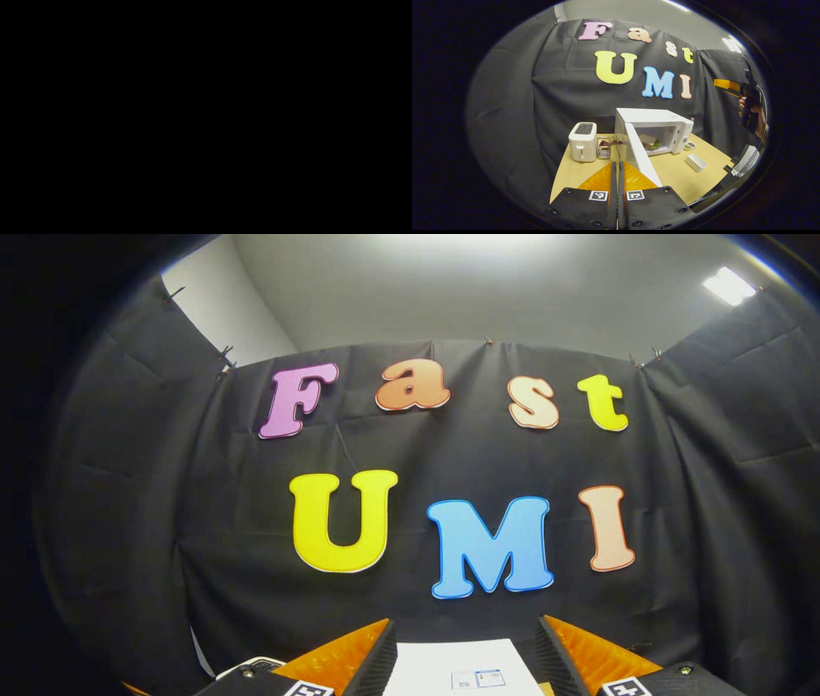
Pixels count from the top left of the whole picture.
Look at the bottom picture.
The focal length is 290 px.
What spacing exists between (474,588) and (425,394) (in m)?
0.676

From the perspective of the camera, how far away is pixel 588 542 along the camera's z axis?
693 millimetres

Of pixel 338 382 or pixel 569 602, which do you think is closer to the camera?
pixel 569 602

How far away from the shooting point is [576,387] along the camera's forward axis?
902 mm

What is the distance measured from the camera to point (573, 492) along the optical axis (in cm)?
76.0

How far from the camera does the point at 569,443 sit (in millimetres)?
818

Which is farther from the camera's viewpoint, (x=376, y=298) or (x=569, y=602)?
(x=376, y=298)

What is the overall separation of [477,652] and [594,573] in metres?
0.472

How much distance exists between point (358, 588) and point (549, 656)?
68.2cm

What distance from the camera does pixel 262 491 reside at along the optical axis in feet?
2.585

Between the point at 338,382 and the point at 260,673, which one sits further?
the point at 338,382

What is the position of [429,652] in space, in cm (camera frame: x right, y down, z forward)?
(2.3, 44.1, 47.2)

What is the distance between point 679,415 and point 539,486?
2.278ft

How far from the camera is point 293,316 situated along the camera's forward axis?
186.0 centimetres

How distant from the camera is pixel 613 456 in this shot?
2.591 feet

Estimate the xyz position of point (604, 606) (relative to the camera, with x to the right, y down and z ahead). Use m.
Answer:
(0.577, 0.476, 0.600)

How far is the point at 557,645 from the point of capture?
0.296 feet
